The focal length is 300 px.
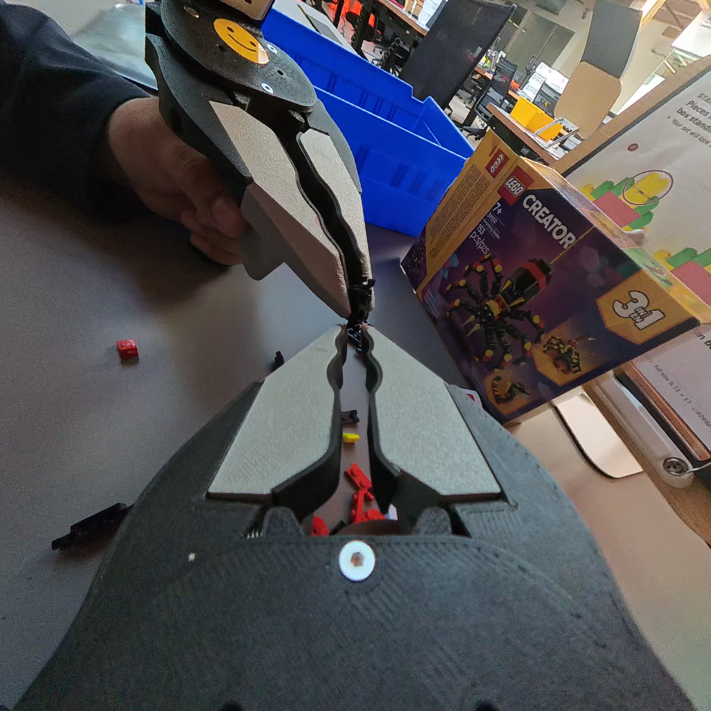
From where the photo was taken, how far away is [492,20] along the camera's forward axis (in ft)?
3.382

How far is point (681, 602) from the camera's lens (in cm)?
22.6

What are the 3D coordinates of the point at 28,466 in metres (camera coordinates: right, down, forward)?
(-0.136, 0.046, 0.124)

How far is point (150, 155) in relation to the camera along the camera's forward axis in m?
0.163

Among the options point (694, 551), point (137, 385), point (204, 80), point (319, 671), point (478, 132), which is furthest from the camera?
point (478, 132)

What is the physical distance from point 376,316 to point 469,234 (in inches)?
4.17

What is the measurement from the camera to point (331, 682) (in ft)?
0.125

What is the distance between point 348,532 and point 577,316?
18.9 cm

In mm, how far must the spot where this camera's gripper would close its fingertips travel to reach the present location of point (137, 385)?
120

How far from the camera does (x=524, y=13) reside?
4.964 meters

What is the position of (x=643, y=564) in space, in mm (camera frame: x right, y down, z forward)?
(225, 163, 233)

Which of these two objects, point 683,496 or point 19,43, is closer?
point 19,43

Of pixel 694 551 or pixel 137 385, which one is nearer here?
pixel 137 385

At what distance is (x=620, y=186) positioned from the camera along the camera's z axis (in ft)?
0.843

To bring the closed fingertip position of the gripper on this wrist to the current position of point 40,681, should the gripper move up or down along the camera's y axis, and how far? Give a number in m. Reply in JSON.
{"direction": "down", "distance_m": 0.059}

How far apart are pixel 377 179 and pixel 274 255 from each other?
0.225 meters

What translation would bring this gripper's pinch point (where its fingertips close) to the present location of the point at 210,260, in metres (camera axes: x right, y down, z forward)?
(-0.111, -0.059, 0.075)

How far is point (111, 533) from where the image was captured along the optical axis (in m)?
0.123

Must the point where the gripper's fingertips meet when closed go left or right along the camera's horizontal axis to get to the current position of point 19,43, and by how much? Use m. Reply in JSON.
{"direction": "left", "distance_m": 0.187}

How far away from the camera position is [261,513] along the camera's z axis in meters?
0.062

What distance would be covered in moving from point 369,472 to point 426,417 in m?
0.116

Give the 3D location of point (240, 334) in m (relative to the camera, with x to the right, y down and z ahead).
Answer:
(-0.078, -0.014, 0.202)

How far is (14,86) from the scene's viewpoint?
0.556ft

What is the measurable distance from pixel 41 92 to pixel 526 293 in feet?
1.067

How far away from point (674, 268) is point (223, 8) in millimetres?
334

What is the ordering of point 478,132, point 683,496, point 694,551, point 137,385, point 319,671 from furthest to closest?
point 478,132 > point 694,551 > point 683,496 > point 137,385 > point 319,671

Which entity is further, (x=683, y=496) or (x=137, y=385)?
(x=683, y=496)
